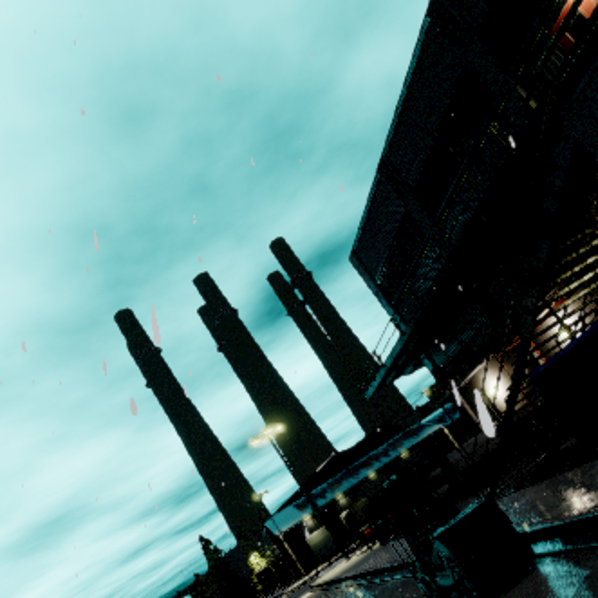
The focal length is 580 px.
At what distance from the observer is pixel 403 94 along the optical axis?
2530cm

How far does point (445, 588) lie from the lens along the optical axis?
331 inches

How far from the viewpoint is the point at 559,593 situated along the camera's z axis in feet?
19.1

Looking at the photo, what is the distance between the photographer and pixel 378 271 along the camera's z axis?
1332 inches

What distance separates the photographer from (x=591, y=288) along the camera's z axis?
12.7 metres

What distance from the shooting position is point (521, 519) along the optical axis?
32.5ft

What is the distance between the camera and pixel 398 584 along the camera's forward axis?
14108mm

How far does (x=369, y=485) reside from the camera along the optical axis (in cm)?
5488
